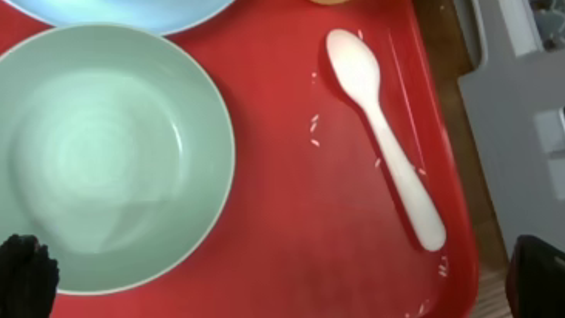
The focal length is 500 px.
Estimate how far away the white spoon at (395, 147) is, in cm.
32.8
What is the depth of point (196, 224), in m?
0.239
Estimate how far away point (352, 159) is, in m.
0.321
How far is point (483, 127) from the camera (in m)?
0.359
